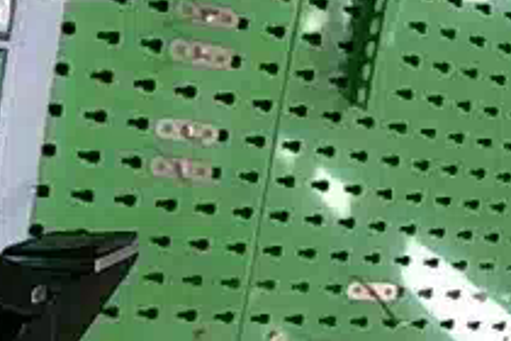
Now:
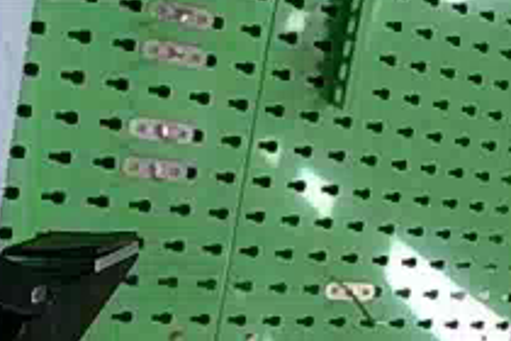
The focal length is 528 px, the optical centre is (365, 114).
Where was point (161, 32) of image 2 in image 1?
[187, 33]
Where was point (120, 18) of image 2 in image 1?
[147, 19]
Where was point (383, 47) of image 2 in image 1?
[406, 47]
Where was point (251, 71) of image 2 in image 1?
[275, 72]
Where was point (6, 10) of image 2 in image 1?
[41, 12]
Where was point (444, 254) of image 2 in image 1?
[465, 255]
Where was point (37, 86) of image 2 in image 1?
[68, 86]
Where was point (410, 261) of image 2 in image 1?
[431, 262]
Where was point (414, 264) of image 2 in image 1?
[436, 264]
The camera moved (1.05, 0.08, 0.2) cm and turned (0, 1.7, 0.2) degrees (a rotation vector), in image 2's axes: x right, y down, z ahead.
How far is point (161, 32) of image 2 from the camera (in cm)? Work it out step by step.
Match in image 1: (187, 33)
Lens distortion: small
Corrected for the turn = (187, 33) rotated by (0, -1.7, -0.2) degrees = (169, 33)
Parallax in x = 169 - 161 = 8 px, too small to triangulate
Depth by eye ≈ 64.8 cm
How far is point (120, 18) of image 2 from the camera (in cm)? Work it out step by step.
Match in image 1: (147, 19)
Lens distortion: small
Corrected for the turn = (147, 19) rotated by (0, -1.7, -0.2) degrees = (128, 19)
Parallax in x = 128 - 120 = 8 px, too small to triangulate
Depth by eye ≈ 63.2 cm
